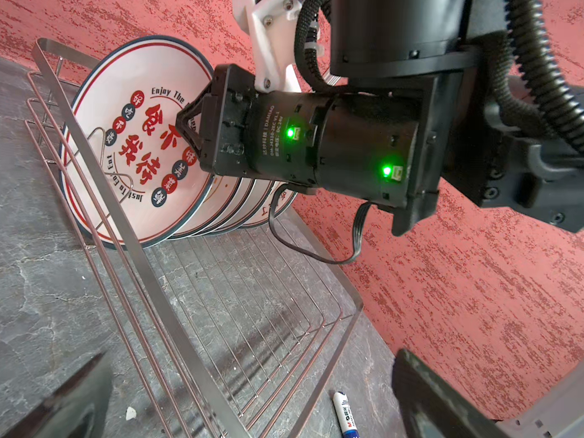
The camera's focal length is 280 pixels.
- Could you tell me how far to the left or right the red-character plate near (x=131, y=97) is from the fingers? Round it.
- Roughly 13 cm left for the red-character plate near (x=131, y=97).
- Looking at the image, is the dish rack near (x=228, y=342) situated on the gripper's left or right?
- Left!
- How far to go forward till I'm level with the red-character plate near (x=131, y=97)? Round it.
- Close to 26 cm.
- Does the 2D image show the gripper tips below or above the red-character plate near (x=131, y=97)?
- The gripper tips appear below the red-character plate near (x=131, y=97) in the 2D image.
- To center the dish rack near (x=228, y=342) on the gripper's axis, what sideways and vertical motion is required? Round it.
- To center the dish rack near (x=228, y=342) on the tool axis, the gripper moves 3 cm left and 21 cm down.
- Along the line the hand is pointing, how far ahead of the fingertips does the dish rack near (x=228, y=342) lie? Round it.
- 18 cm in the pointing direction.
